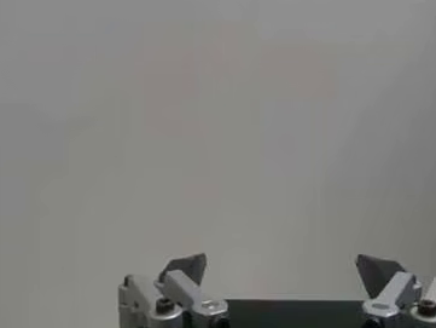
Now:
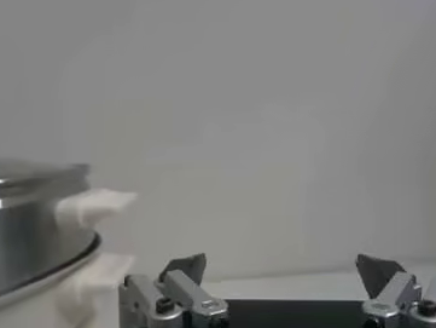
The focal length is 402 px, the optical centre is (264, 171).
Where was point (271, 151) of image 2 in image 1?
[209, 268]
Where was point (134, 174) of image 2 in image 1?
[64, 303]
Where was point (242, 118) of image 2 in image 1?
[178, 235]
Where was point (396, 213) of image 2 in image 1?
hidden
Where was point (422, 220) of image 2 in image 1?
out of view
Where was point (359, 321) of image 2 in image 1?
on the gripper
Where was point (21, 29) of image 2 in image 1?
out of view
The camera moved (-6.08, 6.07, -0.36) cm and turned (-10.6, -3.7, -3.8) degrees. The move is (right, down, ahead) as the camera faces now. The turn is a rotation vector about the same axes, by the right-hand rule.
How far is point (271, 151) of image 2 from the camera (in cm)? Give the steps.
Same point in image 1: (209, 268)
Lens distortion: small
Without the rotation = (209, 268) rotated by (10.6, 3.7, 3.8) degrees = (233, 189)
Parallax in x = 233 − 271 = -38 px
Pixels from centre = 233 − 264 = -31 px
Depth = (focal length × move right − pixels from centre × move ahead) / parallax = (402 × (-6.08) − (-31) × (-0.36)) / (-38) = (-2444.16 − 11.16) / (-38) = -2455.32 / (-38) = 64.6 cm
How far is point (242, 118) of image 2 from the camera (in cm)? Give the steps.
Same point in image 1: (178, 235)
Lens distortion: small
Without the rotation = (178, 235) rotated by (10.6, 3.7, 3.8) degrees = (204, 155)
Parallax in x = 204 − 242 = -38 px
Pixels from centre = 204 − 264 = -60 px
Depth = (focal length × move right − pixels from centre × move ahead) / parallax = (402 × (-6.08) − (-60) × (-0.36)) / (-38) = (-2444.16 − 21.6) / (-38) = -2465.76 / (-38) = 64.9 cm
